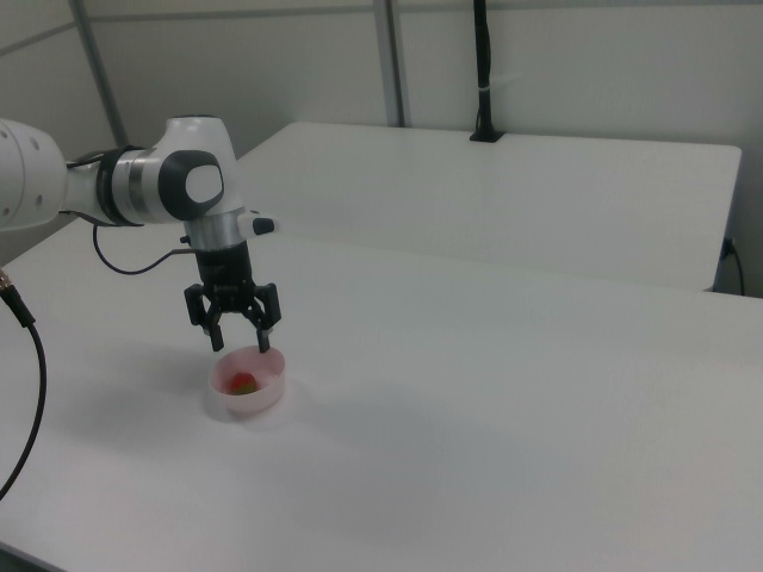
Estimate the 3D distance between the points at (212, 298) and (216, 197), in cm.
17.3
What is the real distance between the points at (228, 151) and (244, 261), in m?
0.157
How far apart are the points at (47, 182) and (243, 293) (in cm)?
38.7
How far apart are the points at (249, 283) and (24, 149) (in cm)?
41.8
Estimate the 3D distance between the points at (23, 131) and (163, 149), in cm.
22.8
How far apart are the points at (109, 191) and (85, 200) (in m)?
0.032
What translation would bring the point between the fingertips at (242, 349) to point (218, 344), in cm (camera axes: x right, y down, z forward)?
-3.8, -0.7, 0.7
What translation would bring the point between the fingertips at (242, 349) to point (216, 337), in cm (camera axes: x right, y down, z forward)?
-4.0, -1.8, 0.1
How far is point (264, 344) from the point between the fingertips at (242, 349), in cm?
4.6
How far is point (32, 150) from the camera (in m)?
0.692
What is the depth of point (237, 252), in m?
1.029
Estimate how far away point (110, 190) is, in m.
0.915
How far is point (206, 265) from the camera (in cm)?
102.5
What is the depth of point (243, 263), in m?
1.041
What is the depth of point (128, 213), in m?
0.925
